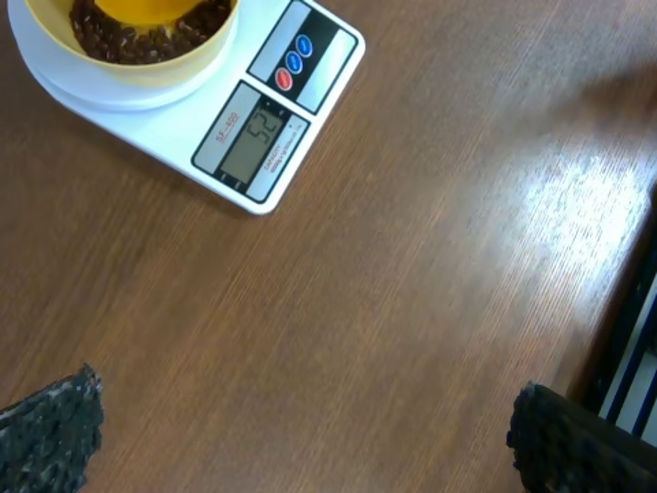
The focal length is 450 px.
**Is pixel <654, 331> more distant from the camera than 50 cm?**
No

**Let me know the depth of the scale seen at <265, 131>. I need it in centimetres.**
About 30.0 cm.

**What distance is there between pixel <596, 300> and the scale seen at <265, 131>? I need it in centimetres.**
Somewhere around 27.1 cm.

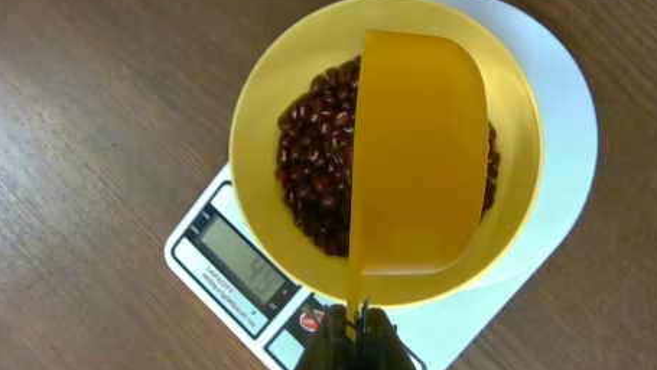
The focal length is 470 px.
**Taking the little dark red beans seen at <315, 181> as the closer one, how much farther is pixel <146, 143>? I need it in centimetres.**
Pixel <146, 143> sits 8.1 cm further back.

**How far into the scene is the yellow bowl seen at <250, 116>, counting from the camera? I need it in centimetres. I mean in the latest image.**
It's about 19.4 cm away.

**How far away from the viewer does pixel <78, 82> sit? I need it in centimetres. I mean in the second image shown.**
Approximately 30.0 cm.

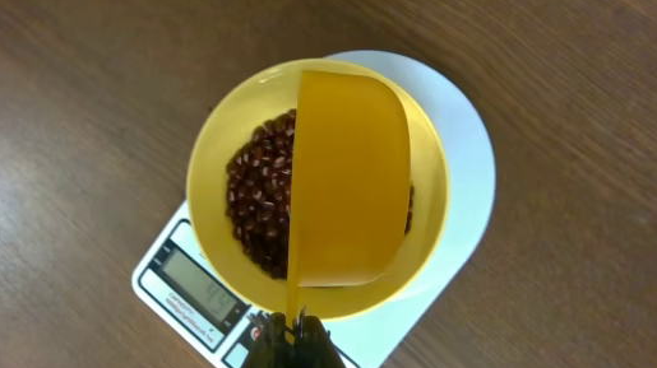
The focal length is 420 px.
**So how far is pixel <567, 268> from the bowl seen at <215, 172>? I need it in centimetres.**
Just about 21.7 cm.

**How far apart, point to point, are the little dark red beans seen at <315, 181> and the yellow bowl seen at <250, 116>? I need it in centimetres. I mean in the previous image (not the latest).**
Estimated: 4.0 cm.

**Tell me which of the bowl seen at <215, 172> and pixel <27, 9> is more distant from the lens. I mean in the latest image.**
Pixel <27, 9> is deeper.

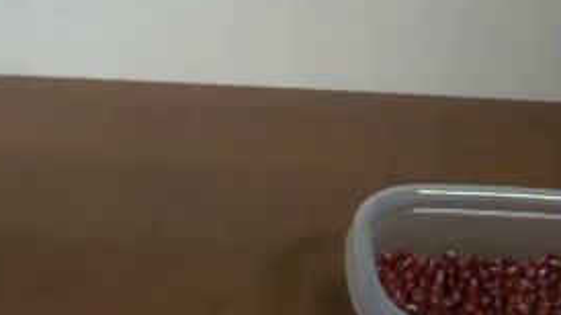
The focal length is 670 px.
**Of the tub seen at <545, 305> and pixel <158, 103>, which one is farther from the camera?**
My answer is pixel <158, 103>.

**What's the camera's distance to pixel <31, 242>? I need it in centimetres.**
The camera is 39.8 cm from pixel <31, 242>.

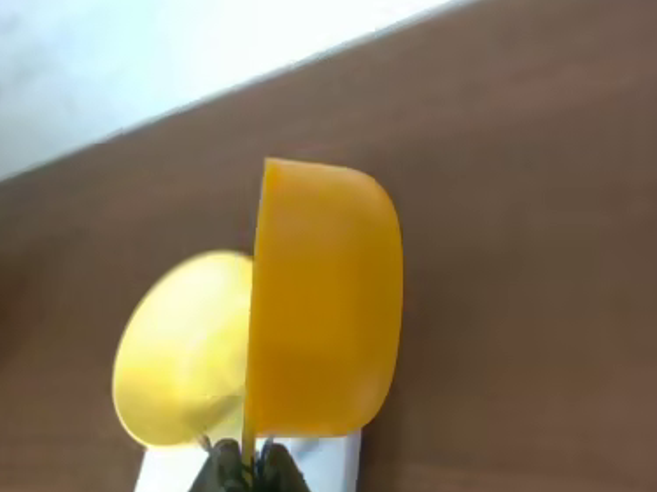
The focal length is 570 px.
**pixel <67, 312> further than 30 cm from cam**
Yes

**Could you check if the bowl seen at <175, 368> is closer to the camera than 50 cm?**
Yes

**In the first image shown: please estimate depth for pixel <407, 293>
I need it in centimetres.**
Approximately 31.7 cm.

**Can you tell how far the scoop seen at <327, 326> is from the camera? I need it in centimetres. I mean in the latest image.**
Estimated at 10.3 cm.

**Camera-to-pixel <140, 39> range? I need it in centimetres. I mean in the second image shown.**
Looks like 29.2 cm.

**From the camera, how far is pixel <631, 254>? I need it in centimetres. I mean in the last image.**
31.7 cm.

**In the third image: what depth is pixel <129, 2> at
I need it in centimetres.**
I'd say 29.1 cm.

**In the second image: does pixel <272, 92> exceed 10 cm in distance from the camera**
Yes

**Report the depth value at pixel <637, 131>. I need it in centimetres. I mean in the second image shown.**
Estimated at 23.2 cm.

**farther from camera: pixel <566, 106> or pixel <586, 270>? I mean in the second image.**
Pixel <586, 270> is the farther one.

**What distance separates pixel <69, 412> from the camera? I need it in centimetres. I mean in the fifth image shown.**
Pixel <69, 412> sits about 45.8 cm away.

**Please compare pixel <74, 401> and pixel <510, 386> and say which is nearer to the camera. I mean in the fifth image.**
Looks like pixel <510, 386>.

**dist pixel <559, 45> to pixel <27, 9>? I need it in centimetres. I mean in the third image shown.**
It's about 37.7 cm.

